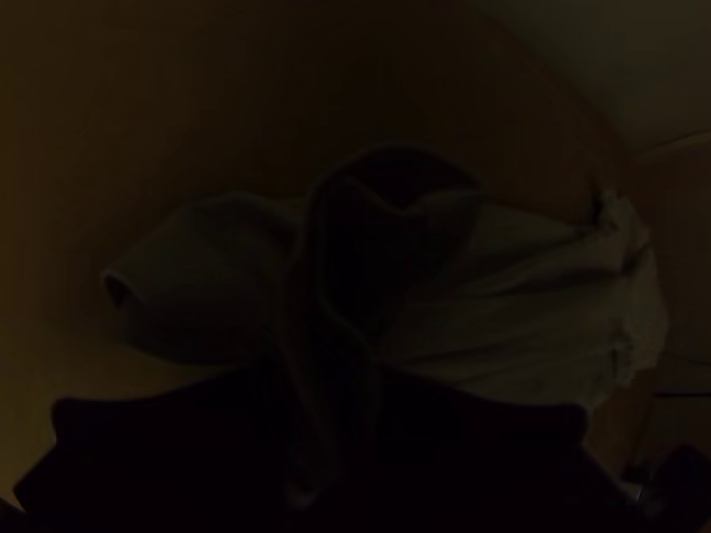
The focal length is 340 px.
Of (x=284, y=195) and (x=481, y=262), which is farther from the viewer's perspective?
(x=481, y=262)

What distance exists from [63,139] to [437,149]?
0.167 m

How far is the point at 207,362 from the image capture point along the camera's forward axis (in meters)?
0.091

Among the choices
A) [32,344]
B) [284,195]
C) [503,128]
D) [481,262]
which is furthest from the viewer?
[503,128]

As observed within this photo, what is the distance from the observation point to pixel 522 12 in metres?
0.286

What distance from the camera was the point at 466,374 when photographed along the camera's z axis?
0.489 ft

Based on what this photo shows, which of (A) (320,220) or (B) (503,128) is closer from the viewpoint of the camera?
(A) (320,220)

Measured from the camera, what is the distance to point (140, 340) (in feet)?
0.272

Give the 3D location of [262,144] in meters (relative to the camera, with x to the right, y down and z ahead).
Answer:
(-0.035, -0.047, 0.122)

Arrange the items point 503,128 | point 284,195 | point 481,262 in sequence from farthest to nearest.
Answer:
1. point 503,128
2. point 481,262
3. point 284,195

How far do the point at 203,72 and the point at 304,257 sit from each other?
0.294 ft

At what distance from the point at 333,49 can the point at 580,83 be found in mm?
499

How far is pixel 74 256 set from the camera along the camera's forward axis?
3.29 inches

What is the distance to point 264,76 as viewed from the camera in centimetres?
12.6

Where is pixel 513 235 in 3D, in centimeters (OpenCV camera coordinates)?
(8.5, -1.7, 16.8)

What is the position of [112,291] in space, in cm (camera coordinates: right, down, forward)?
(-7.3, 0.8, 8.4)

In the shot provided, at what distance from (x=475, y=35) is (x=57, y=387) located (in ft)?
1.146

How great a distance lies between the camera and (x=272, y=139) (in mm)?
125

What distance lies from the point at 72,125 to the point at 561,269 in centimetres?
25.3

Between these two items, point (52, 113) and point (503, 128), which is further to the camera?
point (503, 128)

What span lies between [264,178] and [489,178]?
12.7cm

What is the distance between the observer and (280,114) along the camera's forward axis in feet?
0.420

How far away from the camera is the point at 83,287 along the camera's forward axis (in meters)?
0.085
